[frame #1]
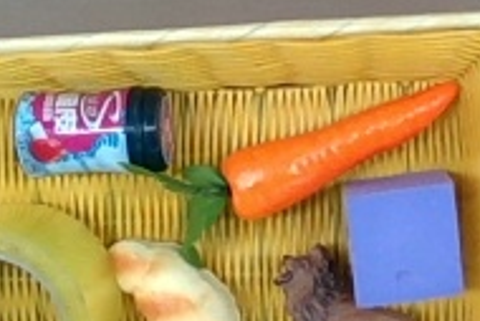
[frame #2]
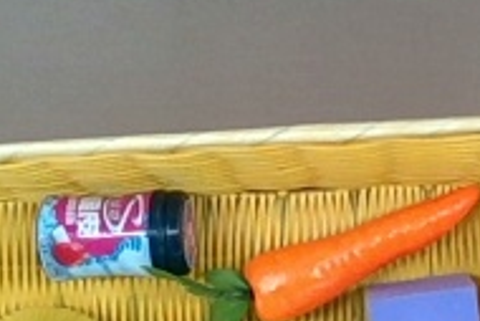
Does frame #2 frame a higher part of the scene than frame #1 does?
yes
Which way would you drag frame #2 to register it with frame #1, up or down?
up
